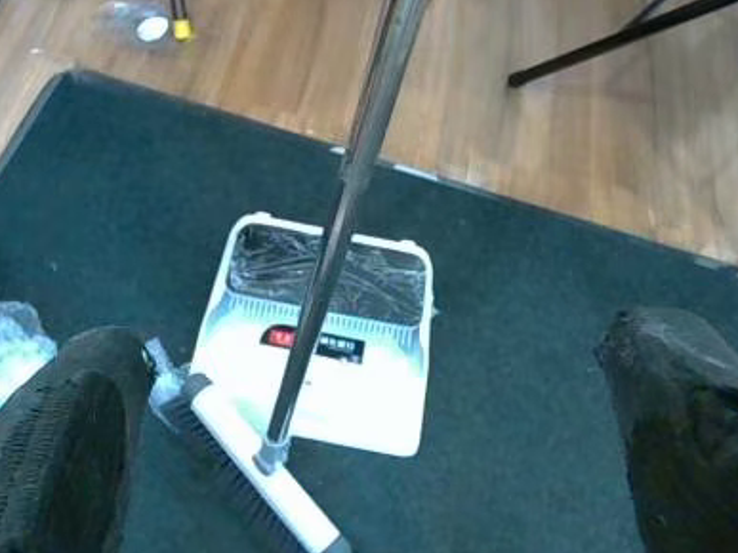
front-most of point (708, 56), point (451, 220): point (451, 220)
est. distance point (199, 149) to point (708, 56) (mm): 873
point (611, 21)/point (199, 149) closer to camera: point (199, 149)
